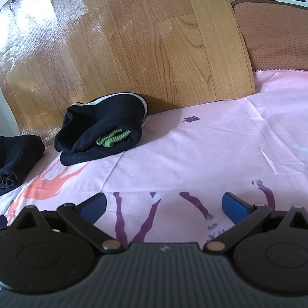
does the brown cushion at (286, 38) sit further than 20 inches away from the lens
no
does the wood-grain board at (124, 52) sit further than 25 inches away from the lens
no
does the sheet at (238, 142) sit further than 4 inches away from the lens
yes
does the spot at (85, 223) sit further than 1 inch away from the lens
yes
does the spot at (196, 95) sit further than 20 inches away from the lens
no
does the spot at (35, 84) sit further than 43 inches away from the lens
no
